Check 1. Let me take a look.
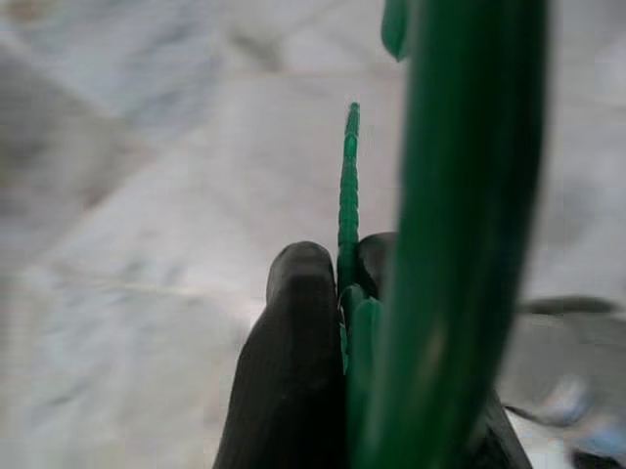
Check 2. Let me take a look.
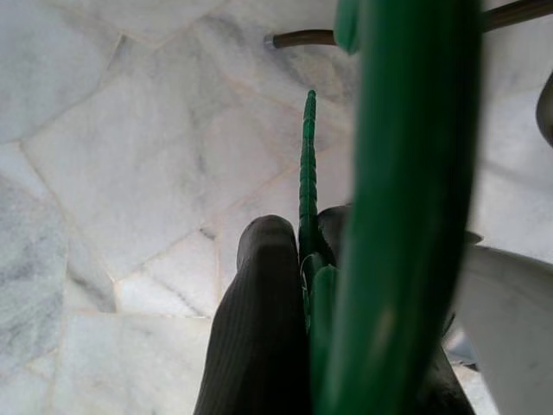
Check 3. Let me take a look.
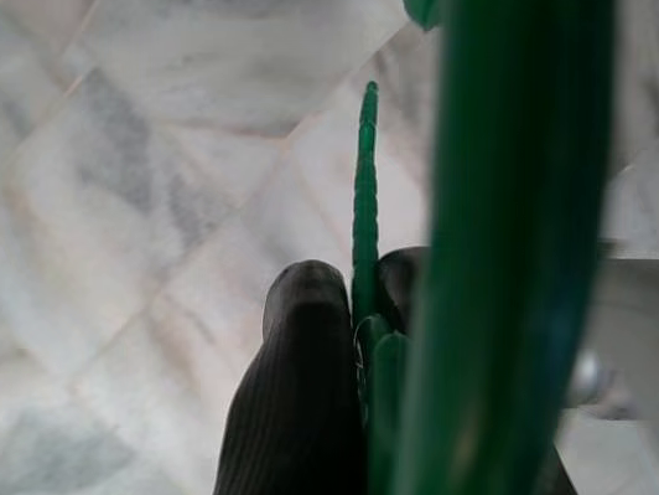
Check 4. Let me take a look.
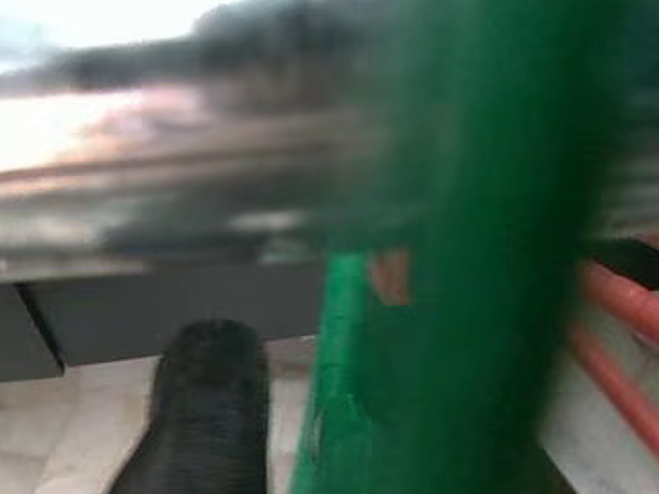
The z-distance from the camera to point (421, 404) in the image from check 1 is 0.069 meters.
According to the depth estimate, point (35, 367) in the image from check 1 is 0.746 meters from the camera.
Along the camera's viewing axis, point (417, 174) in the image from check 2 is 0.123 meters out.
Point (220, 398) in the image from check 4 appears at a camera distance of 0.078 meters.
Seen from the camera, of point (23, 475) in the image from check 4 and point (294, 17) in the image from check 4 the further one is point (23, 475) in the image from check 4.
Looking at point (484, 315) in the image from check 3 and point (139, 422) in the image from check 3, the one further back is point (139, 422) in the image from check 3.
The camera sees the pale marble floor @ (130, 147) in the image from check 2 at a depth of 0.649 meters.
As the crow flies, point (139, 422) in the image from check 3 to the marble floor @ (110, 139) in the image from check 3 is 0.398 meters.
